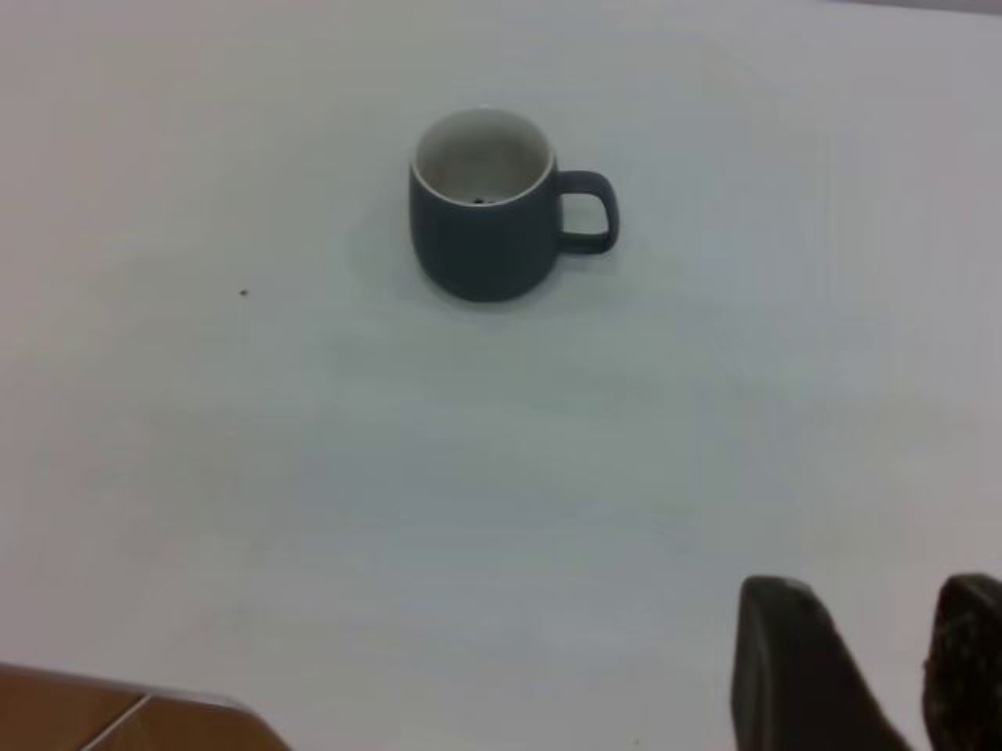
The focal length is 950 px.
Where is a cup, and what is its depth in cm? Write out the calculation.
Location: (489, 235)
Opposite edges: (457, 113), (542, 277)
Span in the image = √((542 − 457)² + (277 − 113)²) = 185 px
Real span ≈ 11.1 cm
Depth = focal length × real span / span in the image = 950 × 11.1 / 185 = 57.0 cm
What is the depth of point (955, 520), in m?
0.503
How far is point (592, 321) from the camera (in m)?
0.579
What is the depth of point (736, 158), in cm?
64.5
